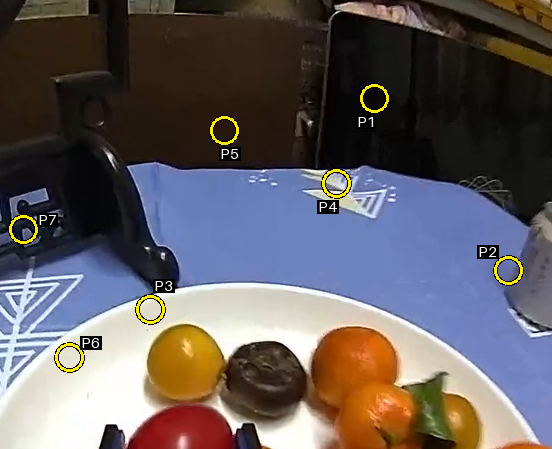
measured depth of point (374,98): 38.8 inches
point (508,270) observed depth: 16.4 inches
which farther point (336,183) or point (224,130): point (224,130)
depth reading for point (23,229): 11.2 inches
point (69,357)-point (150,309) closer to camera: point (69,357)
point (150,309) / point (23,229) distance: 5.0 inches
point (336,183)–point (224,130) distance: 22.3 inches
